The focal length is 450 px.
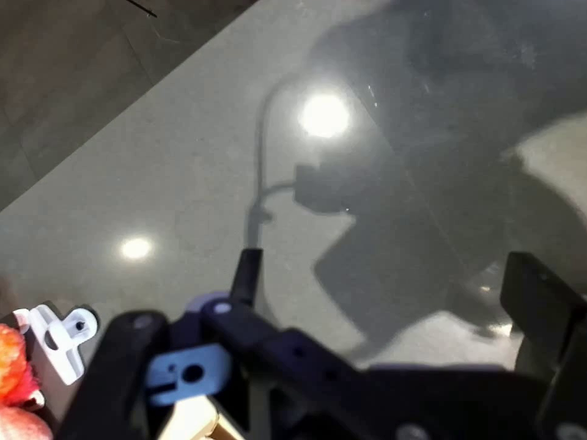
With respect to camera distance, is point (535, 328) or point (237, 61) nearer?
point (535, 328)

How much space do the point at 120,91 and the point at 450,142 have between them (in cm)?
142.9

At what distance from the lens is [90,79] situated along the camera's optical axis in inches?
61.81

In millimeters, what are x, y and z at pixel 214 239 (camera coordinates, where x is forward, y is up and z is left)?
(424, -18, 74)

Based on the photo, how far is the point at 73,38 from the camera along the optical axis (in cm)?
158.8

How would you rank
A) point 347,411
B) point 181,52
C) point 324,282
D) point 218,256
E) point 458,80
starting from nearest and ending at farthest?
point 347,411 → point 458,80 → point 324,282 → point 218,256 → point 181,52

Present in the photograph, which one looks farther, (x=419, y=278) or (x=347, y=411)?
(x=419, y=278)

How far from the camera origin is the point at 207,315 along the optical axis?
111mm

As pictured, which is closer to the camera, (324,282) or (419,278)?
(419,278)

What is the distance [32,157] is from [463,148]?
1.730m

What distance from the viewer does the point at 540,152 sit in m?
0.328

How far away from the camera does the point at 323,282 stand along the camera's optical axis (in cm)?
39.0

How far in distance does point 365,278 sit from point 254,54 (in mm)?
220

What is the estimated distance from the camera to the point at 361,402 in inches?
2.96

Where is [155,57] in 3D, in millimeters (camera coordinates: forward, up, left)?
(1481, 535, 451)

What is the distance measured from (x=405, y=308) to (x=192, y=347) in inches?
11.27

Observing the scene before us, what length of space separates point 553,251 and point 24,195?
1.702ft

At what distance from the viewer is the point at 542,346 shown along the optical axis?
13.4 cm

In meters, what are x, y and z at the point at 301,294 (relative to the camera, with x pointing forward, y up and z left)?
(0.398, -0.067, -0.007)

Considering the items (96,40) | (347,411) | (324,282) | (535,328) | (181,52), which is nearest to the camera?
(347,411)

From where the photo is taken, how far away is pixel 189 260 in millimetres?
434

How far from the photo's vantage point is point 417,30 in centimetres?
35.3
